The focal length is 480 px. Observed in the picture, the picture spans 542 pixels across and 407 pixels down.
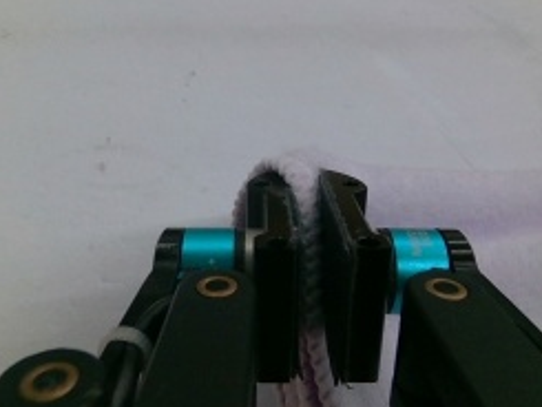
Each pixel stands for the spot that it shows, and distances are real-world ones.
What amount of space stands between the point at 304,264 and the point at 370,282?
14mm

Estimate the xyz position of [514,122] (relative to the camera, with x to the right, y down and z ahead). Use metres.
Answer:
(0.122, -0.041, 0.243)

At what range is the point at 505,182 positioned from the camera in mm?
201

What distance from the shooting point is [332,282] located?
8.5 cm

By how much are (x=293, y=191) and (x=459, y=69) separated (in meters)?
0.202

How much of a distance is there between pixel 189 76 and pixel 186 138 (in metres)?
0.036

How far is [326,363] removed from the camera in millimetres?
90

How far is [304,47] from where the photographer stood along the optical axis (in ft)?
0.755

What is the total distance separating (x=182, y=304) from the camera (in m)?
0.066

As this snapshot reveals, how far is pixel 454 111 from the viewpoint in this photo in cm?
23.2

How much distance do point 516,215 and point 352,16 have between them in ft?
0.468

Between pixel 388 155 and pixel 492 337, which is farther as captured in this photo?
pixel 388 155

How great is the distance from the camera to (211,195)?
6.09 inches

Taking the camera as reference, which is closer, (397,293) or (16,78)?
(397,293)

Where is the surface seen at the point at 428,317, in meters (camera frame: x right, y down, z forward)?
(0.021, 0.015, 0.066)

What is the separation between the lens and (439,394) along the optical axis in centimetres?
6.2

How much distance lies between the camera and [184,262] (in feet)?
0.271

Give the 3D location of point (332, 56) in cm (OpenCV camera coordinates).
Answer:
(3.0, -7.2, 23.3)

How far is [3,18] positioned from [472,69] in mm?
232

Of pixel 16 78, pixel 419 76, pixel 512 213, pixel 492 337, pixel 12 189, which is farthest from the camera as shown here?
pixel 419 76

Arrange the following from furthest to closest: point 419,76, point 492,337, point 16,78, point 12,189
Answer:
point 419,76 → point 16,78 → point 12,189 → point 492,337

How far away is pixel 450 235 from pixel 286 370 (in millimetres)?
37

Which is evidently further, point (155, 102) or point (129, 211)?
point (155, 102)
